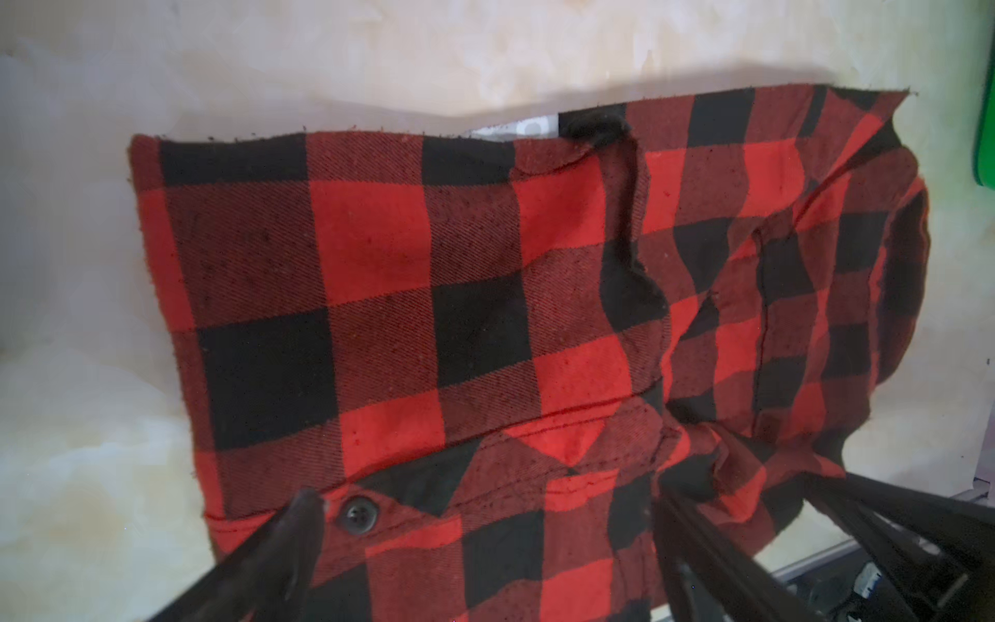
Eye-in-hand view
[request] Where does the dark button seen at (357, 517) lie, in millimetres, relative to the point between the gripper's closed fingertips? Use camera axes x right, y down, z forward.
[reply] (-48, 22, 37)
